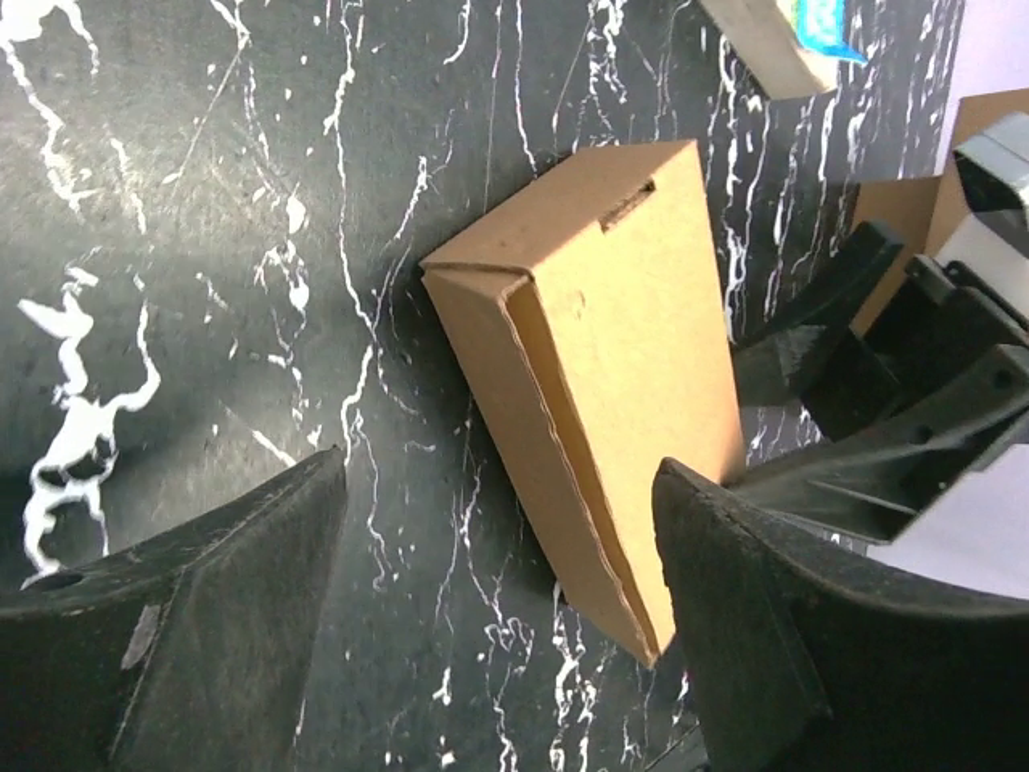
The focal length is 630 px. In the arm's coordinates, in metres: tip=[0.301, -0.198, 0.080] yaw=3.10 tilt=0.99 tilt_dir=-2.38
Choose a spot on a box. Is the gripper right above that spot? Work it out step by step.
Box: pixel (576, 298)
Spot straight below the gripper: (343, 418)
Offset right in the image ≈ 0.046 m
Offset up in the image ≈ 0.037 m
Image right, in the arm's axes = (cos(yaw), sin(yaw)) = (cos(3.10), sin(3.10)) = (-0.999, 0.042)
Image up, in the arm's axes = (-sin(yaw), cos(yaw)) = (-0.042, -0.999)
Move = offset right × image right + offset up × image up = 0.046 × (-0.999, 0.042) + 0.037 × (-0.042, -0.999) = (-0.048, -0.035) m
Target = tip + move = (0.301, -0.198) + (-0.048, -0.035) = (0.253, -0.233) m
Distance to move = √((-0.048)² + (-0.035)²) = 0.059 m
Lined up (within 0.02 m)? 0.059 ≥ 0.02, so no
